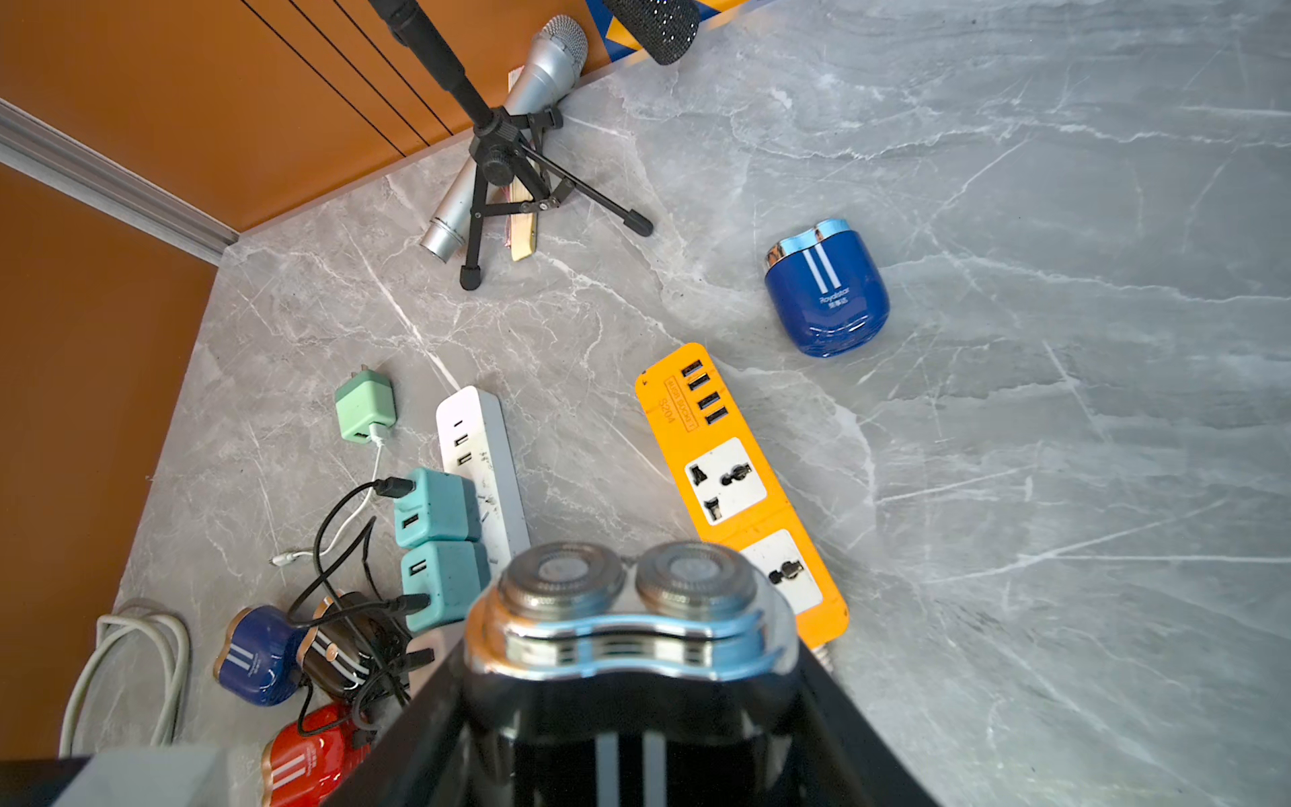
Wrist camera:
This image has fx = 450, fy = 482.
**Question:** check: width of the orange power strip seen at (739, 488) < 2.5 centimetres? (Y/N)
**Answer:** N

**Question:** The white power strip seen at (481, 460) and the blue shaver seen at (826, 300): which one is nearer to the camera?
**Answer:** the blue shaver

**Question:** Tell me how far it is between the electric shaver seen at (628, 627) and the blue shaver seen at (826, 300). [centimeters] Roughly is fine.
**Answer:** 23 centimetres

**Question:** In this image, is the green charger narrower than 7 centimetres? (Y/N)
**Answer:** Y

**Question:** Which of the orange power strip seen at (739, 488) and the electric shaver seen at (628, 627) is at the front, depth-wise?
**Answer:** the electric shaver

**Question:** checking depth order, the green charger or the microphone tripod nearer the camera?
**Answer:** the microphone tripod

